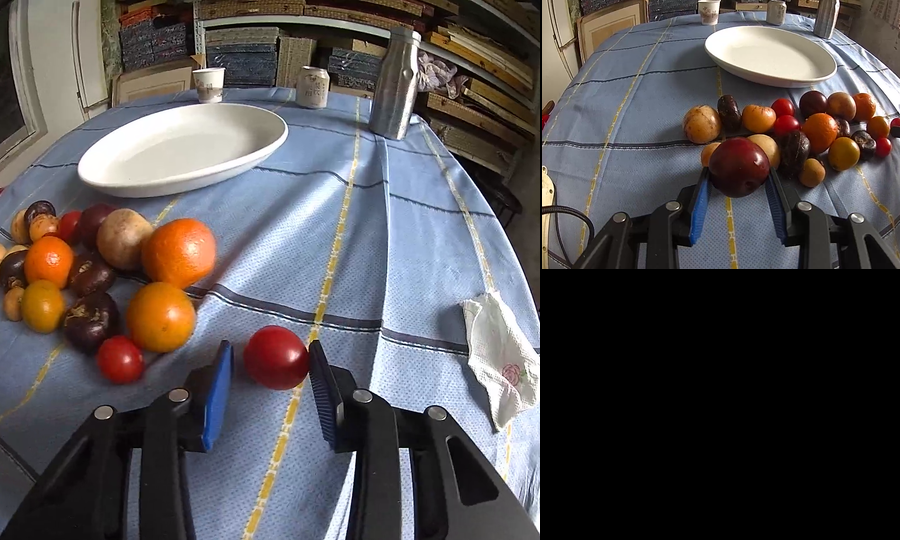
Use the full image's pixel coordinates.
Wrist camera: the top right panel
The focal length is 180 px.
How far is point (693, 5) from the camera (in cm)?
111.9
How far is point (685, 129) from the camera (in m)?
0.186
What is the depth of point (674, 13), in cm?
112.5
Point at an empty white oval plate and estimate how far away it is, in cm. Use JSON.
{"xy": [769, 78], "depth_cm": 23.2}
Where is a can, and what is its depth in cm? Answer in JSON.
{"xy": [775, 11], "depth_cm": 49.6}
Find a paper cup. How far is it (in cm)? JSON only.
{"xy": [709, 11], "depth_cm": 46.7}
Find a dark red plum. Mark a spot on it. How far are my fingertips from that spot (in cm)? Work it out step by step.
Where the fingertips would meet: at (737, 175), depth ≈ 13.1 cm
Dark red plum: at (738, 166), depth ≈ 10.5 cm
Forward = object depth − fingertip depth = 10.5 − 13.1 = -2.6 cm
Right of the fingertips ≈ 0.1 cm
Down from the fingertips ≈ -1.2 cm
Total distance = √(forward² + right² + down²) = √((-2.6)² + 0.1² + (-1.2)²) = 2.9 cm
